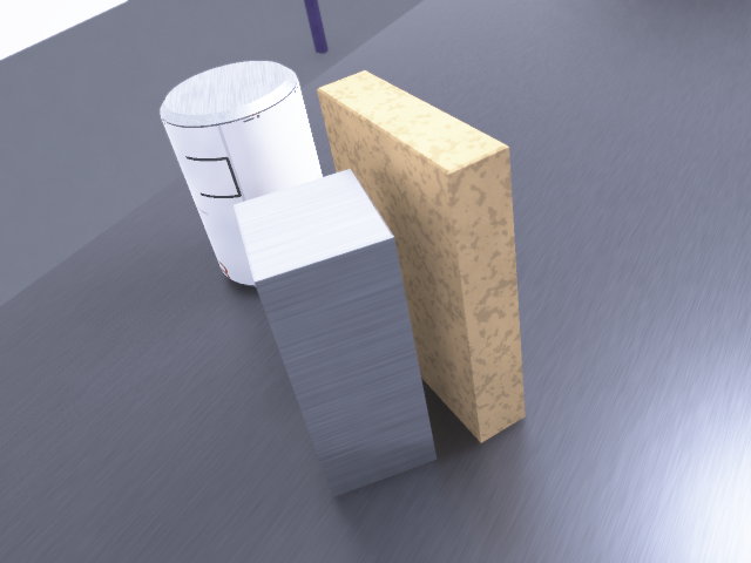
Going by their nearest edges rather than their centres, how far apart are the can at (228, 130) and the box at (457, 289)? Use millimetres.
60 millimetres
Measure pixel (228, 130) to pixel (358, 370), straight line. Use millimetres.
154 millimetres
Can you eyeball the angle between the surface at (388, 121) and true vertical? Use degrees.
90°
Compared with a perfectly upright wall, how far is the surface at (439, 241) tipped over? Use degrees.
0°
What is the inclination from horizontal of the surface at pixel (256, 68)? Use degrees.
0°
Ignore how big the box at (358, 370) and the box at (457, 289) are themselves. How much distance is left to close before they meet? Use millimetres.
9 millimetres
